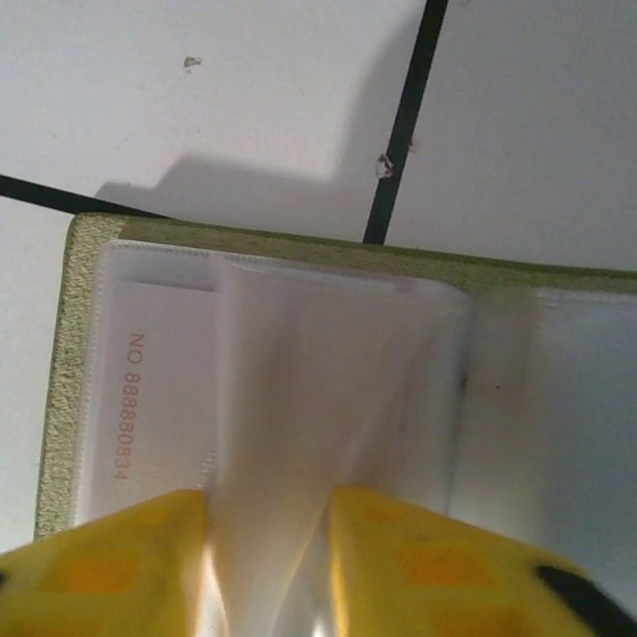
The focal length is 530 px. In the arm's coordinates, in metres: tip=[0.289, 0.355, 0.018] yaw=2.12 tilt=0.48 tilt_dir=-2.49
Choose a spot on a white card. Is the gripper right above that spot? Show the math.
White card: pixel (149, 398)
Going straight down, the gripper lands at: (264, 517)
Error right in the image ≈ -0.022 m
Error up in the image ≈ 0.021 m
Image right, in the arm's axes = (cos(yaw), sin(yaw)) = (cos(2.12), sin(2.12)) = (-0.522, 0.853)
Image up, in the arm's axes = (-sin(yaw), cos(yaw)) = (-0.853, -0.522)
Move = error right × image right + error up × image up = -0.022 × (-0.522, 0.853) + 0.021 × (-0.853, -0.522) = (-0.006, -0.030) m
Target = tip + move = (0.289, 0.355) + (-0.006, -0.030) = (0.283, 0.325) m
Distance to move = √((-0.006)² + (-0.030)²) = 0.031 m
Lined up (within 0.02 m)? 0.031 ≥ 0.02, so no
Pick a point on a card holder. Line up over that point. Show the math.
Card holder: pixel (59, 398)
Going straight down, the gripper lands at: (264, 517)
Error right in the image ≈ -0.040 m
Error up in the image ≈ 0.021 m
Image right, in the arm's axes = (cos(yaw), sin(yaw)) = (cos(2.12), sin(2.12)) = (-0.522, 0.853)
Image up, in the arm's axes = (-sin(yaw), cos(yaw)) = (-0.853, -0.522)
Move = error right × image right + error up × image up = -0.040 × (-0.522, 0.853) + 0.021 × (-0.853, -0.522) = (0.003, -0.045) m
Target = tip + move = (0.289, 0.355) + (0.003, -0.045) = (0.292, 0.310) m
Distance to move = √(0.003² + (-0.045)²) = 0.045 m
Lined up before the move (within 0.02 m)? 0.045 ≥ 0.02, so no
